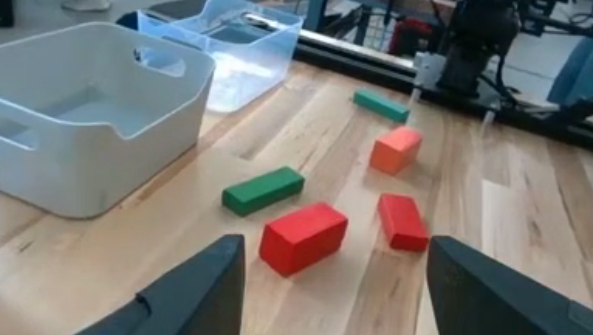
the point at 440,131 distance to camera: 64 centimeters
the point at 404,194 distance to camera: 48 centimeters
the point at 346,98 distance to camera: 67 centimeters
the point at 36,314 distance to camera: 28 centimeters
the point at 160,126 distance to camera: 39 centimeters
